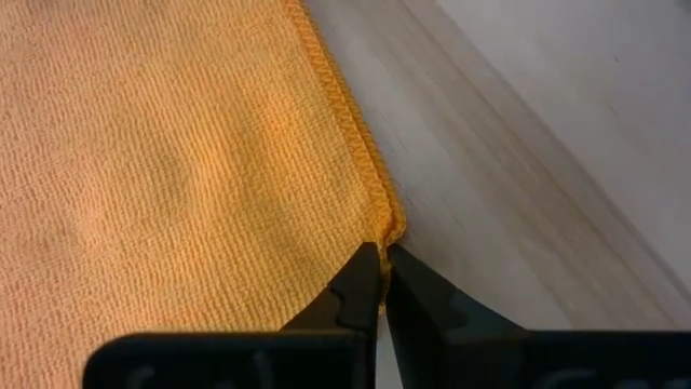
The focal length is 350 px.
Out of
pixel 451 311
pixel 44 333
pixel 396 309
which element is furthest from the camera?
pixel 44 333

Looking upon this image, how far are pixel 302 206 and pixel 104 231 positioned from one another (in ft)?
0.220

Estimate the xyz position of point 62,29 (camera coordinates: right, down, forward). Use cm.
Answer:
(-11.2, -6.6, 13.5)

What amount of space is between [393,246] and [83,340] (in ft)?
0.328

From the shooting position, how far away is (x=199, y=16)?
133mm

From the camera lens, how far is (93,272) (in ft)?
0.370

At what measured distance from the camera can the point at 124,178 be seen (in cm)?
11.8

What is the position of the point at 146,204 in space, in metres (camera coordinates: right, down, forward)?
(-0.067, 0.002, 0.115)

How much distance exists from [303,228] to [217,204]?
0.097ft

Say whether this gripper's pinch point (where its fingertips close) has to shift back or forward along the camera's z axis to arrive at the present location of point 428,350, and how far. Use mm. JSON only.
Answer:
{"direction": "back", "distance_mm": 46}

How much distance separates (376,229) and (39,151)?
0.121m

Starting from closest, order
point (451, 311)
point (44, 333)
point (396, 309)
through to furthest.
point (451, 311)
point (396, 309)
point (44, 333)

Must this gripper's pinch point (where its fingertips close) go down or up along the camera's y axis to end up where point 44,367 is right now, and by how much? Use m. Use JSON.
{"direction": "down", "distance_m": 0.033}

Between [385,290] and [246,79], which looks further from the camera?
[246,79]

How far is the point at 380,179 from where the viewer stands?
10.8cm

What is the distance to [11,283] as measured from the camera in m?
0.111

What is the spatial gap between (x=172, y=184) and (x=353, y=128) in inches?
2.50

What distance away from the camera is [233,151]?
0.119 metres

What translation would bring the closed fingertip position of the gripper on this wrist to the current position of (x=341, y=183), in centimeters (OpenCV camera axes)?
(-1.2, -2.4, 0.4)

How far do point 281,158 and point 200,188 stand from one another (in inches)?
1.12

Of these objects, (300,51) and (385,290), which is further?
(300,51)

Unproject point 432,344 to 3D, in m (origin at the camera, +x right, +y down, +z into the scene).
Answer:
(0.015, 0.025, 0.061)

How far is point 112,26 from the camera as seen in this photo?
0.134m

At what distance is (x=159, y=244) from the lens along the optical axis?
0.113 meters

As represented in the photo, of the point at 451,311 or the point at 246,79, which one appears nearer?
the point at 451,311

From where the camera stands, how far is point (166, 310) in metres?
0.108

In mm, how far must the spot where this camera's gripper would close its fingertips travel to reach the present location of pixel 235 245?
46
